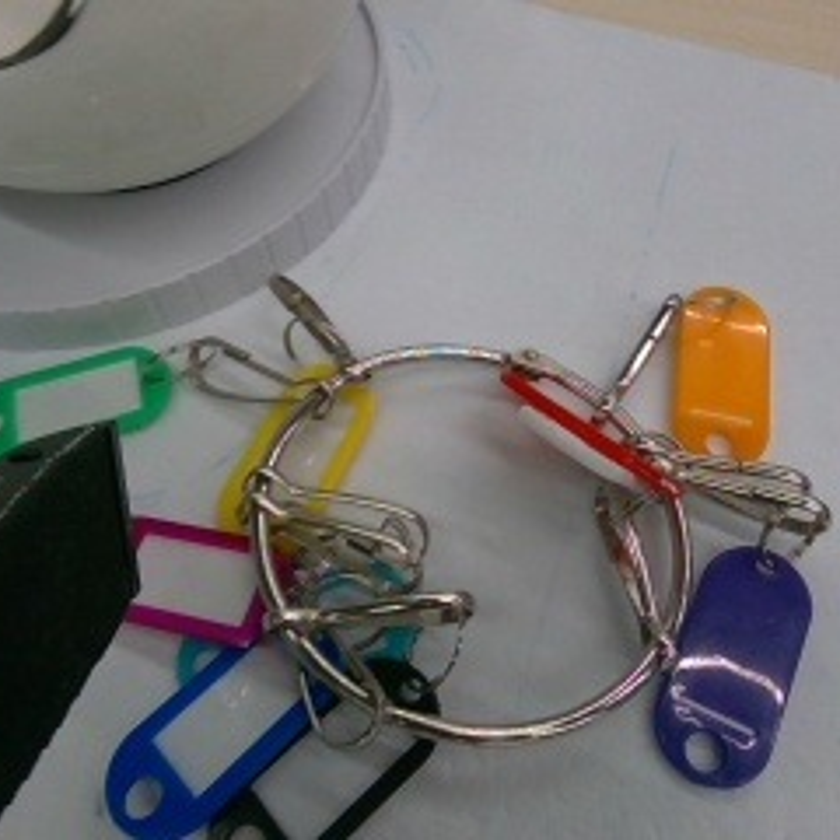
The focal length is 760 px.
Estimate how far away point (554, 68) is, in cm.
23.4
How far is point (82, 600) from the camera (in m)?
0.077
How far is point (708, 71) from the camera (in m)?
0.234
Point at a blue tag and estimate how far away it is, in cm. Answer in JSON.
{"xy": [722, 705], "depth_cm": 14.0}
